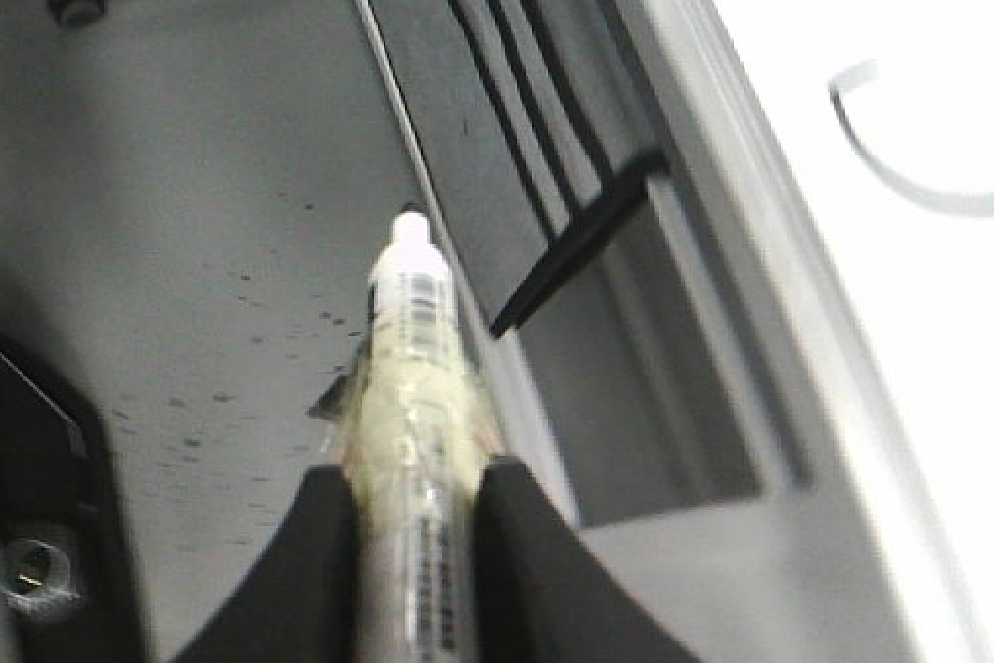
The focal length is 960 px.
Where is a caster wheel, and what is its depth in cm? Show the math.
Pixel: (73, 10)
Edge pixels: (53, 15), (107, 4)
Size in the image = sqrt((107 - 53)^2 + (15 - 4)^2) = 55 px
Real size: about 6.4 cm
Distance = focal length * real size / size in the image = 960 * 6.4 / 55 = 111.7 cm
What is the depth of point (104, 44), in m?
1.169
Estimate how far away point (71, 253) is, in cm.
108.1
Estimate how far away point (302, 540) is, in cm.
9.3
